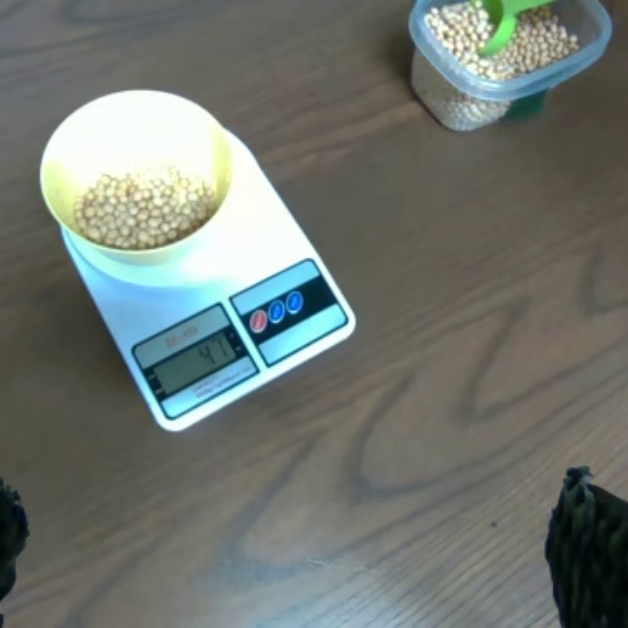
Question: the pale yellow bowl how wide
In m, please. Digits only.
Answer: 0.12

